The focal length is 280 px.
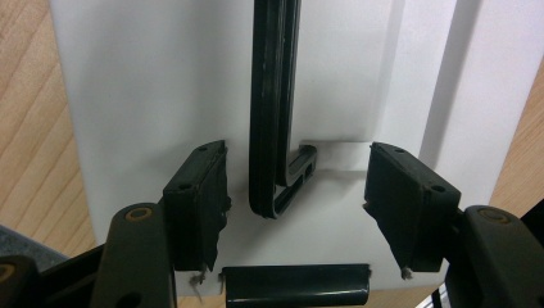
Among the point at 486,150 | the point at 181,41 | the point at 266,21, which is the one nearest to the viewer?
the point at 266,21

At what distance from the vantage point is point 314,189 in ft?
0.403

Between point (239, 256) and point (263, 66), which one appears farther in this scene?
point (239, 256)

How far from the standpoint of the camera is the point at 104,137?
10.6cm

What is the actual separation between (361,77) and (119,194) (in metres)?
0.109

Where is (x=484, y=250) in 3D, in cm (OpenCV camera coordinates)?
(4.5, 2.1, 5.8)

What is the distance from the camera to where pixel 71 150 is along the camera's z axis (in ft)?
0.416

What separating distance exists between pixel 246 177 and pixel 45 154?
0.324 feet

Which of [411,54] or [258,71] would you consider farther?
[411,54]

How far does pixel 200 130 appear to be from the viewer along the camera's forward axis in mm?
109

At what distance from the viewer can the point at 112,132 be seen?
0.348 ft

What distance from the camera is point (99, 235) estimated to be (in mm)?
108

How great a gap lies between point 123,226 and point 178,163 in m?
0.041

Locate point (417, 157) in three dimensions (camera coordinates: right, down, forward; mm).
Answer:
(65, 2, 123)

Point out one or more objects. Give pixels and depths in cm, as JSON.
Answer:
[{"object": "black clip", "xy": [266, 127], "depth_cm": 6.6}, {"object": "lid", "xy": [148, 96], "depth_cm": 10.3}]

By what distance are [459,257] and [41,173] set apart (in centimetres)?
16.7

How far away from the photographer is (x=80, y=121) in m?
0.103

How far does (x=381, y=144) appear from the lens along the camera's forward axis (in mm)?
112
